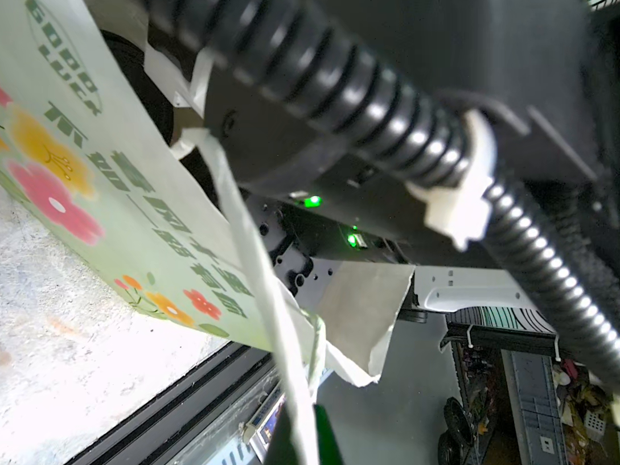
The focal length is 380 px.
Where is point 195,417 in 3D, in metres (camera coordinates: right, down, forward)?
(-0.120, 0.178, 0.410)

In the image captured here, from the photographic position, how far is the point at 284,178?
8.1cm

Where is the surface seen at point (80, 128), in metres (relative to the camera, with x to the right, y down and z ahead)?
(-0.083, -0.035, 0.133)

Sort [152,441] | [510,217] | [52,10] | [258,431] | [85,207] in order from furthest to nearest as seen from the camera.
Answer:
1. [258,431]
2. [152,441]
3. [85,207]
4. [52,10]
5. [510,217]

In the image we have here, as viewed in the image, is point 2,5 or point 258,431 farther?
point 258,431

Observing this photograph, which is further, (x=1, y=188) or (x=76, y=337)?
(x=76, y=337)

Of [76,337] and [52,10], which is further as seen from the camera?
[76,337]

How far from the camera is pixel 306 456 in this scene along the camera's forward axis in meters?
0.08

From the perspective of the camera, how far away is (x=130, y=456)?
356mm

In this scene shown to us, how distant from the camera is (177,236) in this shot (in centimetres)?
15.9

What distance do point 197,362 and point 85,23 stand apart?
37.0 centimetres

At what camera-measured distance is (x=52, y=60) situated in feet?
0.36

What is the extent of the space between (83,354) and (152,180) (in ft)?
0.86

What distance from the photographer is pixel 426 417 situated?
790 millimetres

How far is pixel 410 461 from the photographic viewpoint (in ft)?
2.40

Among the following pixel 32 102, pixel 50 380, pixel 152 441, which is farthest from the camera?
pixel 152 441

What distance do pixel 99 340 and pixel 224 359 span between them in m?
0.14

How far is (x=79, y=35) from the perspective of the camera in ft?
0.32

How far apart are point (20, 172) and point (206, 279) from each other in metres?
0.14

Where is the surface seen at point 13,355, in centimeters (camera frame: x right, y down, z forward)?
(-22.6, 8.6, 29.1)

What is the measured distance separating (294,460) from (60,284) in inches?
12.36

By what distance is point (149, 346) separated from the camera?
37.3 centimetres

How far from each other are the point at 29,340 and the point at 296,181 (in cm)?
31.9
